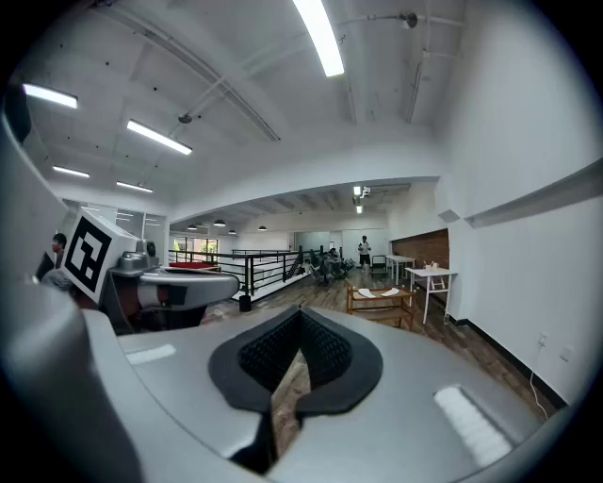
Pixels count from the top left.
Question: How far from the surface at (367, 303) is the surface at (254, 188)? No need to be exact.
Answer: 11 ft.

Question: Distance of the surface at (367, 303) from the lens? No need to be exact.
Answer: 9 ft.

Question: Estimate the camera's range to the surface at (254, 188). No need to be exact.
Answer: 9 ft.

Question: Under 4.5 ft from the camera, the surface at (272, 168)?
Answer: No.

